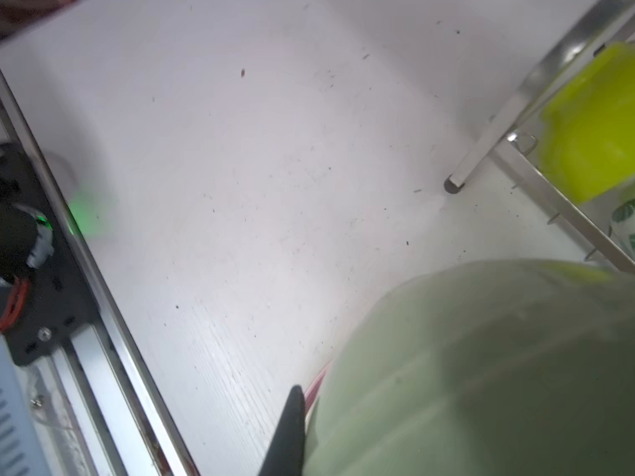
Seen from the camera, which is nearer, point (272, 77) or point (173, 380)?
point (173, 380)

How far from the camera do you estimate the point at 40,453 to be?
0.231m

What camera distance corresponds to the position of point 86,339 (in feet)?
0.835

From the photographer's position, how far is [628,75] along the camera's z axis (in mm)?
149

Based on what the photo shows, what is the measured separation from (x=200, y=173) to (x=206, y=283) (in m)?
0.107

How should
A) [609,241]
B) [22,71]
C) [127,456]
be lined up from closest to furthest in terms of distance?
[609,241]
[127,456]
[22,71]

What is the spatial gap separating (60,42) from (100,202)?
21.3cm

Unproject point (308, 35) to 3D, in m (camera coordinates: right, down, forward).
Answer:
(-0.011, -0.220, 0.330)

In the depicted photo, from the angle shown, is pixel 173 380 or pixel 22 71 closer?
pixel 173 380

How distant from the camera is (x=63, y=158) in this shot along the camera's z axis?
0.302 m

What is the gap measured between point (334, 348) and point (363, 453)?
0.185 metres

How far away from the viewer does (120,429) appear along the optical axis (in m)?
0.236

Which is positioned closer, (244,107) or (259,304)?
(259,304)

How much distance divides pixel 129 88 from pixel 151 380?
29.1cm

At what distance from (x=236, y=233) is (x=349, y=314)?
0.418ft

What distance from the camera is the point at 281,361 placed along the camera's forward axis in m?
0.243

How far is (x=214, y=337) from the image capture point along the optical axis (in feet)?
0.821

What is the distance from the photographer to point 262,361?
24.3cm

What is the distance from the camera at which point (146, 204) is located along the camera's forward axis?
0.285m

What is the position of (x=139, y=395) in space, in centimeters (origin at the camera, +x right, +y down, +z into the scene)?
(-15.0, 12.5, 24.1)

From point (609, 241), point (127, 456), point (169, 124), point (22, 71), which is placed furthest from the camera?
point (22, 71)

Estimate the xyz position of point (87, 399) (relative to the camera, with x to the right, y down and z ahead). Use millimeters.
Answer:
(-196, 129, 244)

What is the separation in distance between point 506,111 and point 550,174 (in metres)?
0.051
